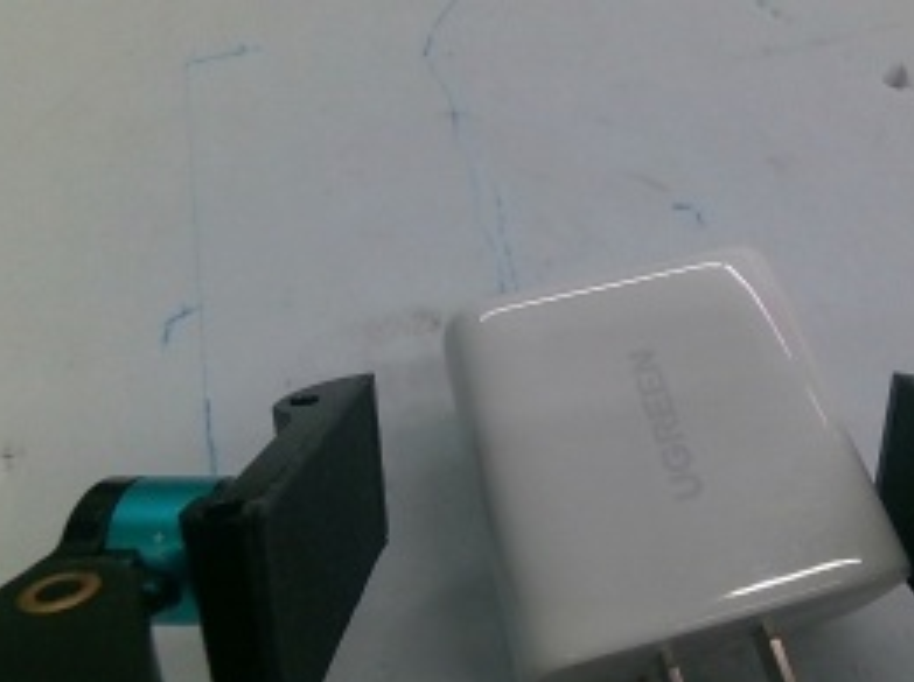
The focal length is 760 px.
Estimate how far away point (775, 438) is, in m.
0.090
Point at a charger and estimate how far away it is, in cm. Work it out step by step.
Pixel: (691, 519)
Edge pixels: (500, 564), (869, 481)
Apparent size = sqrt((869 - 500)^2 + (564 - 481)^2) = 378 px
Actual size ≈ 4.4 cm
Distance = focal length * actual size / apparent size = 760 * 4.4 / 378 = 8.8 cm
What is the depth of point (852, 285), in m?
0.135
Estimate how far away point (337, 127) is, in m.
0.155
